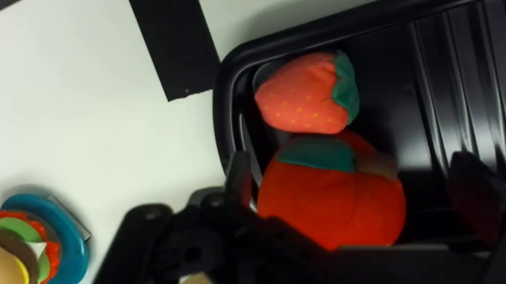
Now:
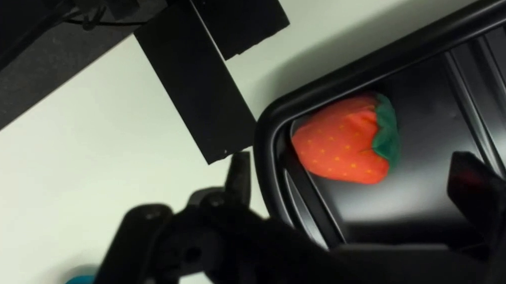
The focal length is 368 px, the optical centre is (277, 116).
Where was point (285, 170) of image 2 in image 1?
[240, 114]
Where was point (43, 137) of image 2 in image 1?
[2, 50]
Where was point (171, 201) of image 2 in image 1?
[127, 133]
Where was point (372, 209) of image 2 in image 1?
hidden
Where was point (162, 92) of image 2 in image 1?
[132, 22]
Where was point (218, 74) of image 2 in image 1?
[192, 12]
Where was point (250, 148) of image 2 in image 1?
[211, 89]
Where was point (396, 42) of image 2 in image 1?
[366, 3]
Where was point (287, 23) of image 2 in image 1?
out of view
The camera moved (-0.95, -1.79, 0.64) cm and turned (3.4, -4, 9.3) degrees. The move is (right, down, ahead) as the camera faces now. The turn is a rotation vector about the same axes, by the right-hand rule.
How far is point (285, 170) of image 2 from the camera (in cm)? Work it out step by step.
Same point in image 1: (240, 114)
Lens distortion: small
With the camera's turn undone = (240, 114) rotated by (-3.4, 4, -9.3) degrees = (268, 140)
Parallax in y = 140 - 170 = -30 px
Pixels from centre = 140 - 116 = 24 px
Depth = (focal length × move down - pixels from centre × move ahead) / parallax = (368 × (-1.79) - 24 × 0.64) / (-30) = (-658.72 - 15.36) / (-30) = -674.08 / (-30) = 22.5 cm
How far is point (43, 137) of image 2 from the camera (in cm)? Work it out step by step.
Same point in image 1: (2, 50)
Lens distortion: small
With the camera's turn undone = (2, 50) rotated by (-3.4, 4, -9.3) degrees = (36, 116)
Parallax in y = 116 - 137 = -21 px
Pixels from centre = 116 - 116 = 0 px
Depth = (focal length × move down - pixels from centre × move ahead) / parallax = (368 × (-1.79) - 0 × 0.64) / (-21) = (-658.72 - 0) / (-21) = -658.72 / (-21) = 31.4 cm
